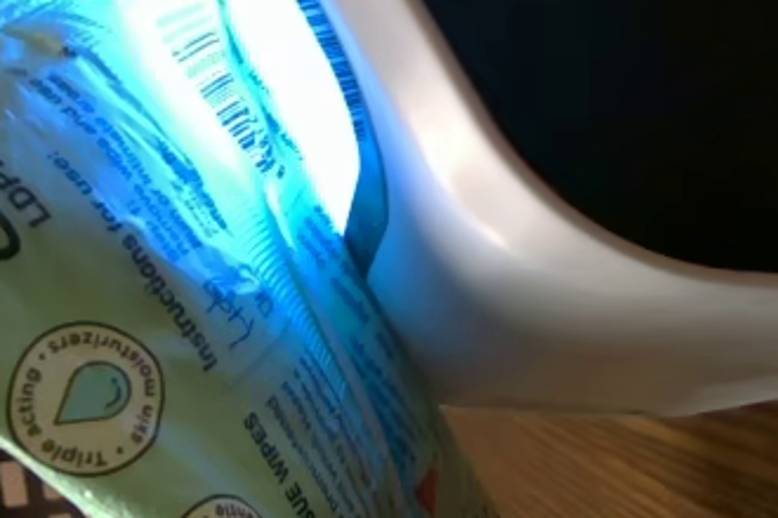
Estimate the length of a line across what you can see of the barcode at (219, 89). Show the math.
Physical size ≈ 2.0 cm
Opposite edges: (184, 10), (250, 159)
Apparent size = √((250 − 184)² + (159 − 10)²) = 163 px
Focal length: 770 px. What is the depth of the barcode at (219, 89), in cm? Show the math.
Depth = focal length × physical size / apparent size = 770 × 2.0 / 163 = 9.4 cm
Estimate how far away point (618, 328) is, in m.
0.072
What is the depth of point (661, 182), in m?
0.062
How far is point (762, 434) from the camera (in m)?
0.125
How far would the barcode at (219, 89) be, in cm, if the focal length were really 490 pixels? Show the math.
Depth = focal length × physical size / apparent size = 490 × 2.0 / 163 = 6.0 cm
